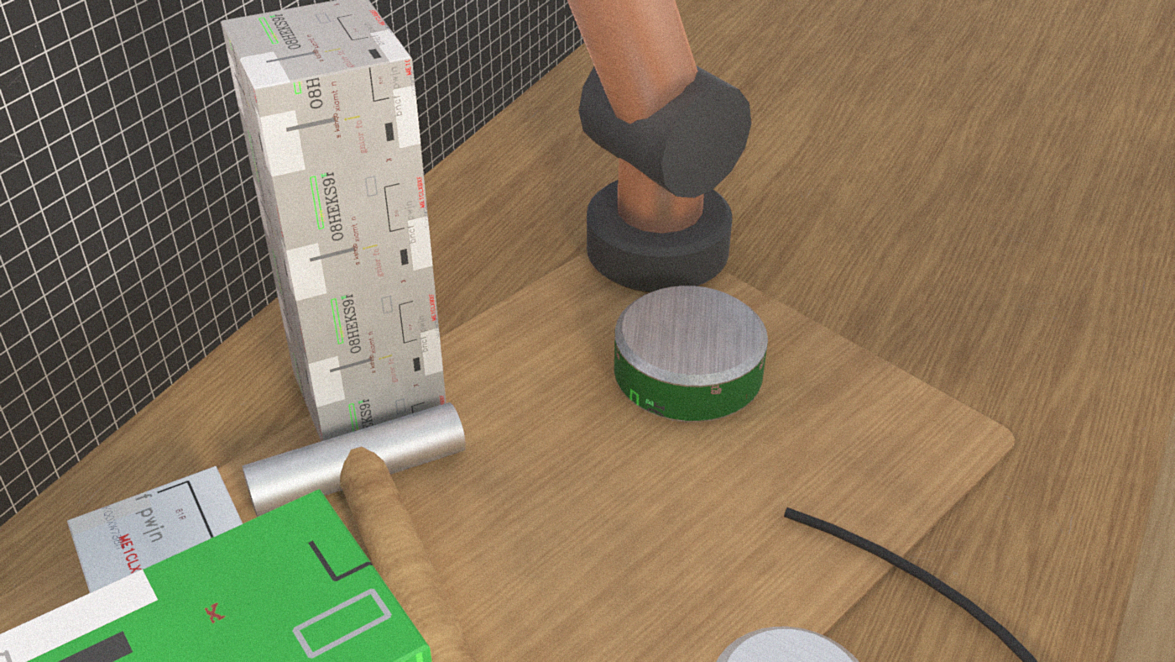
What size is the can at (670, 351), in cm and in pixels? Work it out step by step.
Physical size ~ 8.1 cm
Opposite edges: (615, 347), (764, 360)
Apparent size = sqrt((764 - 615)**2 + (360 - 347)**2) = 150 px
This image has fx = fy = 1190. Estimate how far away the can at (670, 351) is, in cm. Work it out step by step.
Depth = focal length * physical size / apparent size = 1190 * 8.1 / 150 = 64.3 cm
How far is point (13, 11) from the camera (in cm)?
79.1
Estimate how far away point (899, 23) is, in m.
1.039
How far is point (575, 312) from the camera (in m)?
0.729
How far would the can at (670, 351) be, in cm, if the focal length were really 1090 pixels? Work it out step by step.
Depth = focal length * physical size / apparent size = 1090 * 8.1 / 150 = 58.9 cm
